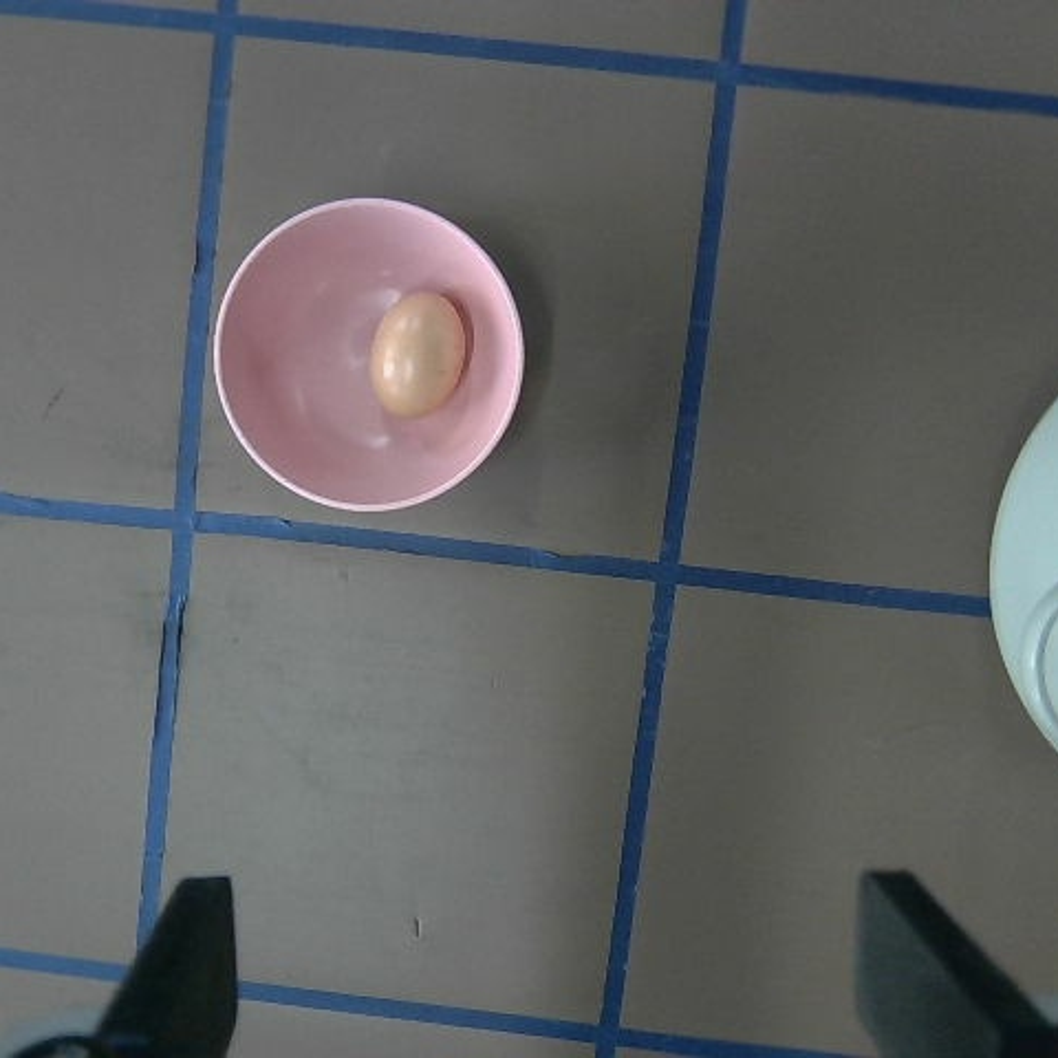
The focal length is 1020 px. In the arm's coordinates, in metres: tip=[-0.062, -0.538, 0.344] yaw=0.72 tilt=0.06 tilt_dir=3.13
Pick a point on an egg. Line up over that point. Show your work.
Egg: at (417, 351)
Spot straight below the gripper: (515, 602)
Gap right in the image ≈ -0.043 m
Gap up in the image ≈ 0.119 m
Image right, in the arm's axes = (cos(yaw), sin(yaw)) = (cos(0.72), sin(0.72)) = (0.752, 0.659)
Image up, in the arm's axes = (-sin(yaw), cos(yaw)) = (-0.659, 0.752)
Move = gap right · image right + gap up · image up = -0.043 · (0.752, 0.659) + 0.119 · (-0.659, 0.752) = (-0.111, 0.061) m
Goal = tip + move = (-0.062, -0.538) + (-0.111, 0.061) = (-0.173, -0.477) m
Distance to move = √((-0.111)² + 0.061²) = 0.127 m
Lined up already (within 0.02 m)? 0.127 ≥ 0.02, so no
